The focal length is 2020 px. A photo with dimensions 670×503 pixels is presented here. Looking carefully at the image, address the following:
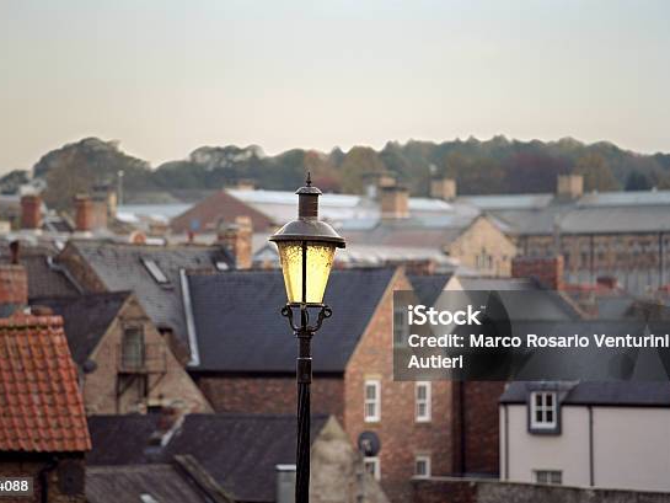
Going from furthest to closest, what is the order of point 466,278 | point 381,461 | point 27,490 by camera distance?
point 466,278 → point 381,461 → point 27,490

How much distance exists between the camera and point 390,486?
49.9m

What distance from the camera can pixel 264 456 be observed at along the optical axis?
41494 millimetres

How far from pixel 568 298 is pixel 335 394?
11.8 metres

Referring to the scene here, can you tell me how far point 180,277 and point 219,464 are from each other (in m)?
15.8

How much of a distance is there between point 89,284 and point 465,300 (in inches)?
413

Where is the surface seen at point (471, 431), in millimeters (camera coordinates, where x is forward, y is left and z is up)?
(53673, -3633, -4778)

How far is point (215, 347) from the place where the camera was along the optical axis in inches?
2102

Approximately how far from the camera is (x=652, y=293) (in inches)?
3014

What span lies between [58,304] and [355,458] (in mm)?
12575

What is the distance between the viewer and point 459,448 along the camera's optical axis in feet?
176

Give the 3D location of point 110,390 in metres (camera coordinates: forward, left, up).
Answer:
(49.32, 5.51, -3.40)

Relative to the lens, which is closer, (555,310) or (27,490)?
(27,490)

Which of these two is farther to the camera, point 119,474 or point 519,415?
point 519,415

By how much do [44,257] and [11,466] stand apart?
32010 millimetres

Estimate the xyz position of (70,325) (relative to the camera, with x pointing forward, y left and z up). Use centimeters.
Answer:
(4994, 655, -183)

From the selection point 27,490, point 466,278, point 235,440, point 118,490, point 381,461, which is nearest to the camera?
point 27,490

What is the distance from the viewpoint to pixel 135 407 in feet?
163

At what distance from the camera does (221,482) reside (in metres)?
40.8

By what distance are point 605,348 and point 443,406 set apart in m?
8.40

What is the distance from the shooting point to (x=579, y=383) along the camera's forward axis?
154ft

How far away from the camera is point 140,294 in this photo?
180ft

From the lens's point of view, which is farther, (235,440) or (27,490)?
(235,440)
